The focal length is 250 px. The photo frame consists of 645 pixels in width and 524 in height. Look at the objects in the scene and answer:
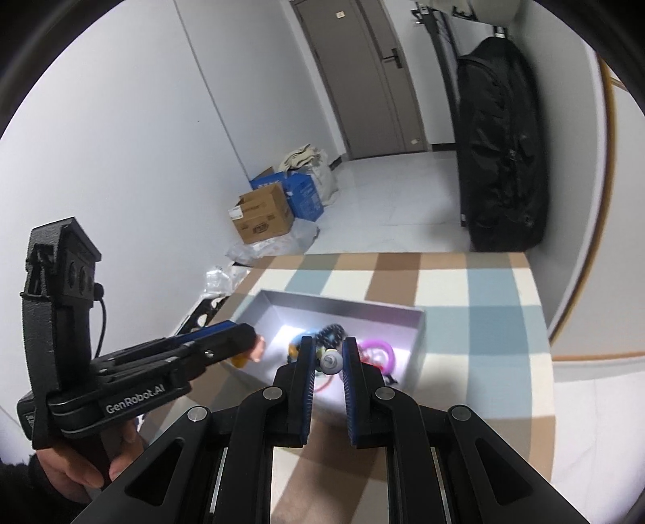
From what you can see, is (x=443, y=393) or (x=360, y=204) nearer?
(x=443, y=393)

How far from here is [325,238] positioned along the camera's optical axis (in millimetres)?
1328

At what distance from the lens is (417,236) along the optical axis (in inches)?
43.31

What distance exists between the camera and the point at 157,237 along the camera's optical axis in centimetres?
87.1

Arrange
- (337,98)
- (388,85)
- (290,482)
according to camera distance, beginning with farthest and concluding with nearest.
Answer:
(337,98) > (388,85) > (290,482)

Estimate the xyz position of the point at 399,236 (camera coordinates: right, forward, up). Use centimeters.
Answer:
(33.0, 113.9, 20.6)

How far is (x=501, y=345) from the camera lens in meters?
0.192

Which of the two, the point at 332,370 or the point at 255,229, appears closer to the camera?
the point at 332,370

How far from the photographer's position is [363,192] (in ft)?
5.489

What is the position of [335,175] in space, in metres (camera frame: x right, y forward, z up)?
(0.050, 2.159, 0.968)

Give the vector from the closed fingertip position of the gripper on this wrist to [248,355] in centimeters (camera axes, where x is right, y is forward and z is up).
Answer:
(-6.0, 4.1, -1.9)

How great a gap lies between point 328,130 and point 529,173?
7.740 feet

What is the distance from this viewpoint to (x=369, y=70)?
166.7 centimetres

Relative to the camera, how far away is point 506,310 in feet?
0.710

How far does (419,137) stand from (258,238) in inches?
73.37

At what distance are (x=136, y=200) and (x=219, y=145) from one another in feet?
1.848

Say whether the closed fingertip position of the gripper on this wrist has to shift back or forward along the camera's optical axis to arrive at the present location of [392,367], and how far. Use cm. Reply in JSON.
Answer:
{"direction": "forward", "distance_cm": 7.1}

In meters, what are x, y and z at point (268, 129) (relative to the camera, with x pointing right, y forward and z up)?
(-0.420, 1.439, 1.026)

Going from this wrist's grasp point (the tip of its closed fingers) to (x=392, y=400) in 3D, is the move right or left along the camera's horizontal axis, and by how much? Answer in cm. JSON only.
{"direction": "right", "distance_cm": 1.9}

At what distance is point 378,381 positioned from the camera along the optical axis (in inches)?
3.35

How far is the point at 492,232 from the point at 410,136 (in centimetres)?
213.3

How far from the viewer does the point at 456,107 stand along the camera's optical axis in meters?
0.669

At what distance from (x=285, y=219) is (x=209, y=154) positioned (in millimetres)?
552

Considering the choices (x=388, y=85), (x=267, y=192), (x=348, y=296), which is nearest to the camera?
(x=348, y=296)

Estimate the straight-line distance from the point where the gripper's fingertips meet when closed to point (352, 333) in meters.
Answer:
0.126

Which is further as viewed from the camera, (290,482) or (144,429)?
(144,429)

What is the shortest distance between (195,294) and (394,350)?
1.097 metres
